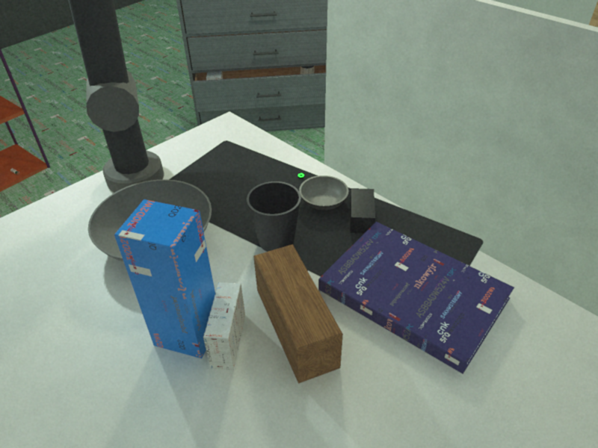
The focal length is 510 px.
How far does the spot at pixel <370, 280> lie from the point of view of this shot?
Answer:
72.7 cm
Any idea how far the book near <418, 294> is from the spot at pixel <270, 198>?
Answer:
27.3 cm
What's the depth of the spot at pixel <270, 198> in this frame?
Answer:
80.8 cm
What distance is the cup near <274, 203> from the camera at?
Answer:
81.4 cm
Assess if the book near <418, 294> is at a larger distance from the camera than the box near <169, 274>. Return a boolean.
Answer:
True
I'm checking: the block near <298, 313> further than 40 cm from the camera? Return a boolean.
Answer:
True
